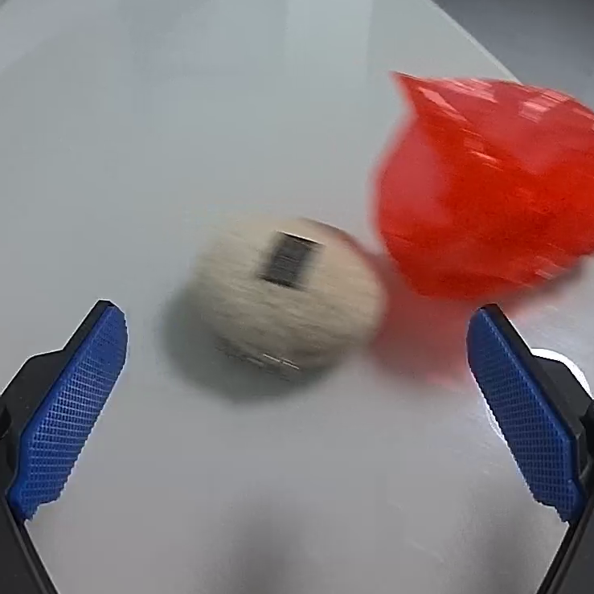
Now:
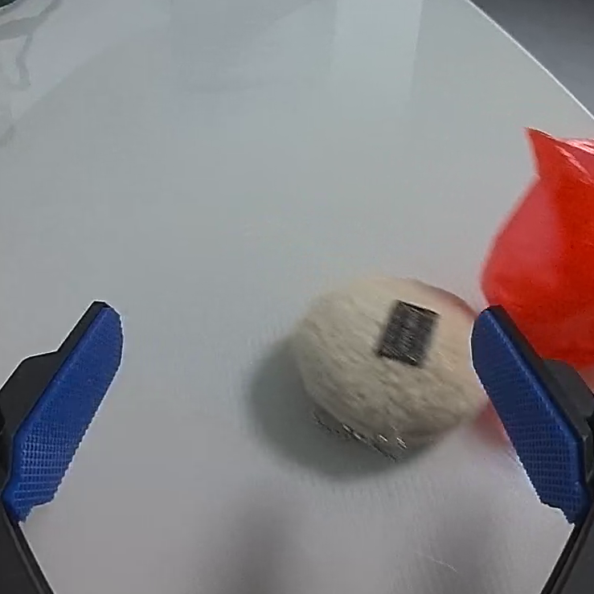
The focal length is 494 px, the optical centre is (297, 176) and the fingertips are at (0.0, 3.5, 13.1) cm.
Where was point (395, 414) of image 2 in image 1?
[277, 332]
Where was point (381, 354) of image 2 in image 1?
[261, 278]
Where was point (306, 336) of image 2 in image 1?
[201, 268]
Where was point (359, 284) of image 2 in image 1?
[256, 224]
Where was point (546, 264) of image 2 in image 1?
[425, 198]
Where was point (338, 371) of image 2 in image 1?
[225, 296]
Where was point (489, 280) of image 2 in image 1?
[374, 216]
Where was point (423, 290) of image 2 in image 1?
[311, 226]
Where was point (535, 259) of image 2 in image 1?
[415, 193]
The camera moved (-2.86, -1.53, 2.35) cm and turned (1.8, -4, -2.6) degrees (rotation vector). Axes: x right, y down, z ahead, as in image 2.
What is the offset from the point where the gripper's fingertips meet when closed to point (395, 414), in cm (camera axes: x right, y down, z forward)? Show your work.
In image 1: (277, 332)
Lens distortion: too large to triangulate
Depth ≈ 14.5 cm
Right of the camera ≈ 3.2 cm
Down from the camera ≈ 7.7 cm
Offset = (right, down, depth) − fingertips = (3.2, 7.7, 14.5) − (0.0, 3.5, 13.1) = (3.2, 4.2, 1.4) cm
Between the fingers? no
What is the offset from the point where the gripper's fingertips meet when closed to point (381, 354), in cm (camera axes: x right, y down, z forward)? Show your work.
In image 1: (261, 278)
Lens distortion: small
Without the rotation = (261, 278) rotated by (-1.8, 4, 2.6) degrees = (290, 293)
Disparity in x = 290 − 381 = -91 px
Pixels from centre = 290 − 297 = -7 px
Depth = (focal length × move right − pixels from centre × move ahead) ÷ disparity = (494 × (-2.86) − (-7) × 2.35) ÷ (-91) = (-1412.84 − (-16.45)) ÷ (-91) = -1396.39 ÷ (-91) = 15.3 cm
Right of the camera ≈ 2.8 cm
Down from the camera ≈ 5.8 cm
Offset = (right, down, depth) − fingertips = (2.8, 5.8, 15.3) − (0.0, 3.5, 13.1) = (2.8, 2.3, 2.2) cm
Between the fingers? no
